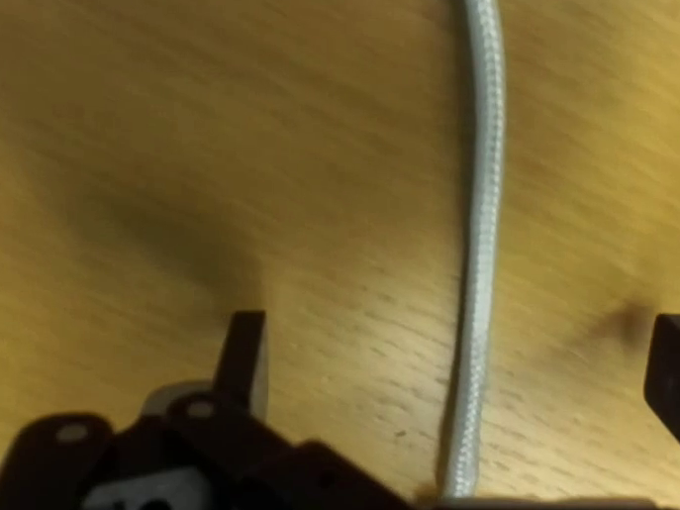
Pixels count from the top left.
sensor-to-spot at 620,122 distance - 5.8 inches.
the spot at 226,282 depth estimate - 6.3 inches.
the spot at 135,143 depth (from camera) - 5.8 inches.
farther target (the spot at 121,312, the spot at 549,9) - The spot at 121,312.
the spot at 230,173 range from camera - 5.9 inches.
